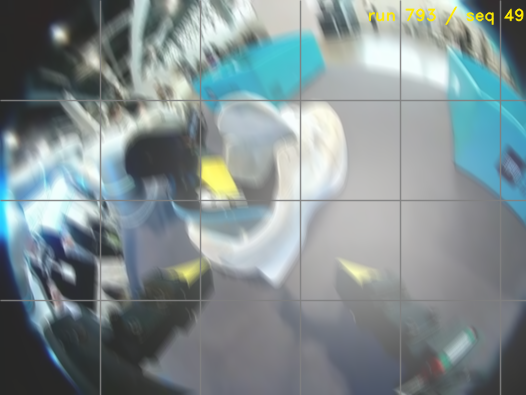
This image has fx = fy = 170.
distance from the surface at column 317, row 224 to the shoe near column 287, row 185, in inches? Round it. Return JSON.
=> {"estimate_in": 4}
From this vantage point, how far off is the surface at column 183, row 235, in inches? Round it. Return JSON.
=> {"estimate_in": 13}
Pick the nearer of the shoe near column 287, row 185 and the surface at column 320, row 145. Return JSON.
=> {"estimate": "shoe near column 287, row 185"}
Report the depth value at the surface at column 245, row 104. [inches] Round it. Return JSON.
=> {"estimate_in": 5}
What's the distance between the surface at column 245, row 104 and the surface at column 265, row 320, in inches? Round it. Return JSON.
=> {"estimate_in": 10}
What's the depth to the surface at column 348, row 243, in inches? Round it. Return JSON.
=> {"estimate_in": 8}
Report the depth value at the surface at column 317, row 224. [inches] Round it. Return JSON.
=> {"estimate_in": 9}
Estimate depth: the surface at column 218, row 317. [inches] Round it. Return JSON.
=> {"estimate_in": 8}
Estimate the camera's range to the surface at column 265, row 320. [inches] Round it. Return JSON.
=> {"estimate_in": 7}
